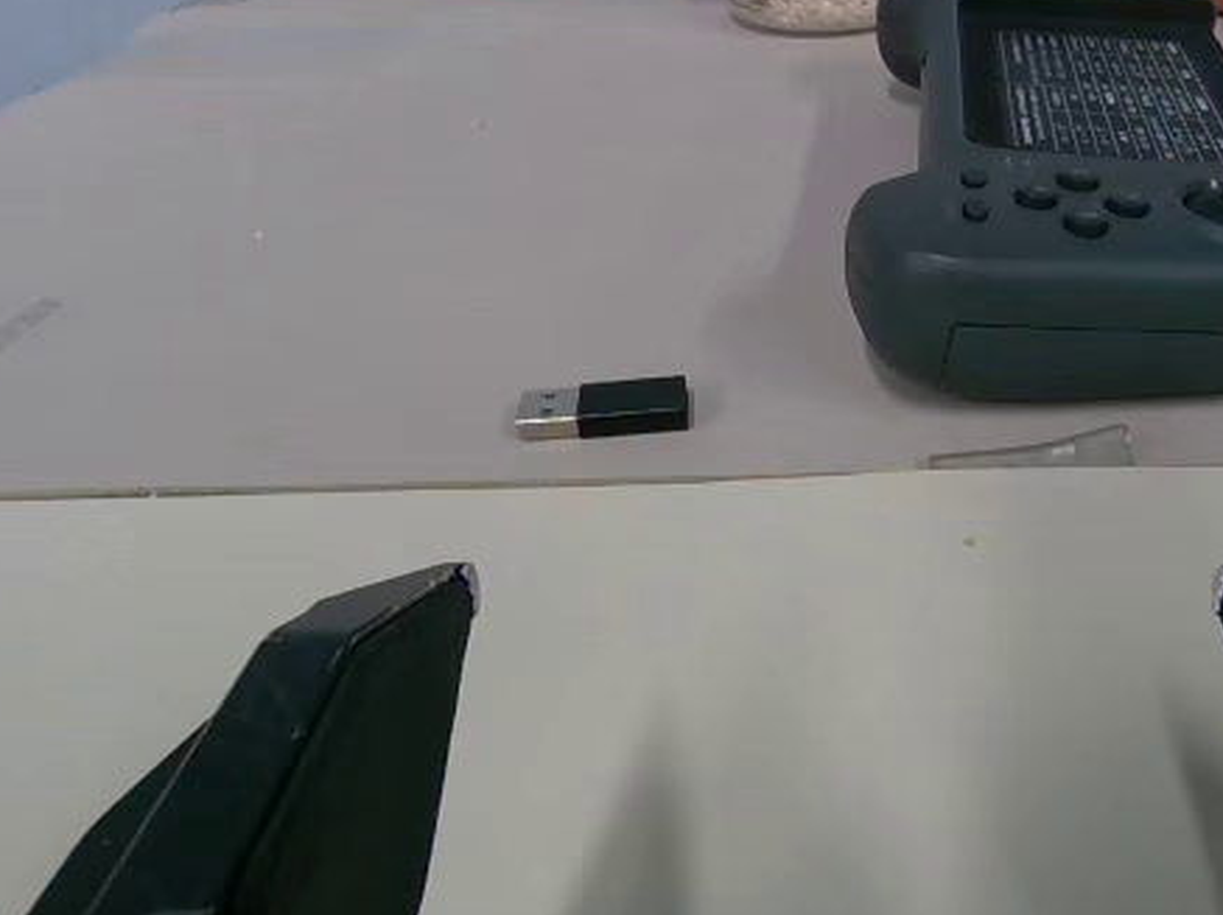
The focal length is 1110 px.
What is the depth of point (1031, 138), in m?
0.243
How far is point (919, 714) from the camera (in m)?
0.152
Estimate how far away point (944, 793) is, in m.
0.141
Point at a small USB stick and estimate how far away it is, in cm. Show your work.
Pixel: (603, 407)
Edge pixels: (512, 417), (691, 402)
Span in the image = √((691 − 512)² + (417 − 402)²) = 180 px
Actual span ≈ 3.5 cm
Depth = focal length × actual span / span in the image = 1110 × 3.5 / 180 = 21.6 cm
